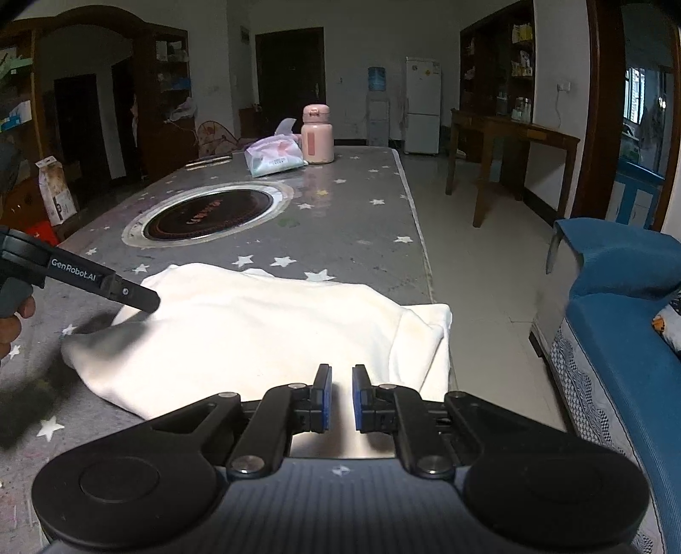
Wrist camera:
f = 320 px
Say whether the point at <287, 103> is located less than 2 m from the camera that shot this. No.
The point at <303, 180> is it farther from camera than the point at <250, 524>? Yes.
From the point at <192, 98>, how far is the point at <379, 132>? [metres] Roughly is fine. Tell me briefly. It's about 2.7 m.
Work out how far the point at <379, 132> is from the camera's viewpoint. [metres] Roughly is fine. Tell me briefly. 4.2 m or so.
